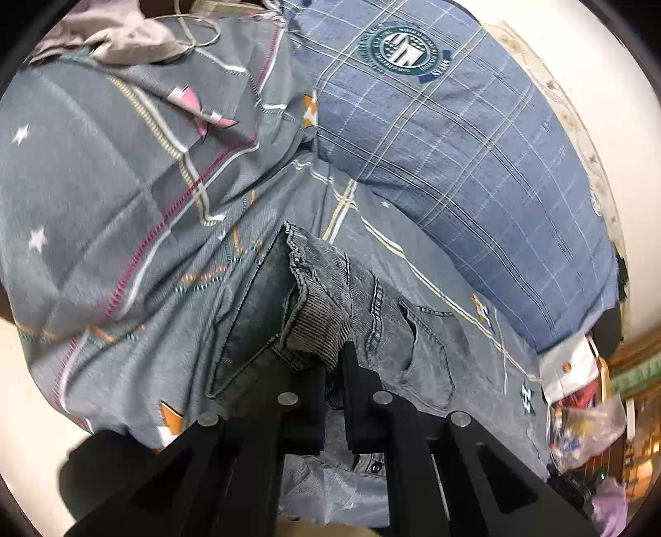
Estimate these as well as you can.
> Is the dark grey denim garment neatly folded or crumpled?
It is crumpled.
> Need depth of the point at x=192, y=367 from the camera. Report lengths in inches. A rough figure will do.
It's roughly 6 inches from the lens.
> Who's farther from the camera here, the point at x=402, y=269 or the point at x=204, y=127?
It's the point at x=402, y=269.
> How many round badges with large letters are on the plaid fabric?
There is one round badge.
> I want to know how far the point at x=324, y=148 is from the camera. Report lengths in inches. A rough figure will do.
Its depth is about 17 inches.
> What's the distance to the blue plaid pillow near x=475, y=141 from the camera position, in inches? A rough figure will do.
It's 15 inches away.
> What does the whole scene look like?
A black gripper reaches over a bed or couch covered in grey-blue fabric with colourful lines and white stars. A dark grey denim garment lies in front of the gripper, with a blue plaid pillow behind it. Plastic packaging and other clutter can be seen at the right edge.
